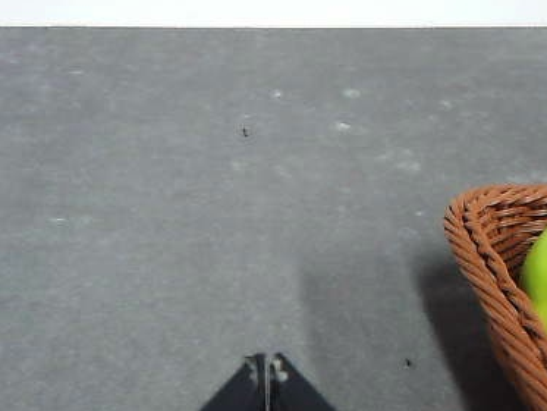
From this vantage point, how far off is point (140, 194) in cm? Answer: about 42.4 centimetres
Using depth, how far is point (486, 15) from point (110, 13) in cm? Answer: about 41.2 centimetres
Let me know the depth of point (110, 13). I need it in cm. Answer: about 72.7 centimetres
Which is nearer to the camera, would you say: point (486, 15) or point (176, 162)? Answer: point (176, 162)
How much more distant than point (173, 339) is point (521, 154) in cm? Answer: about 17.9 centimetres
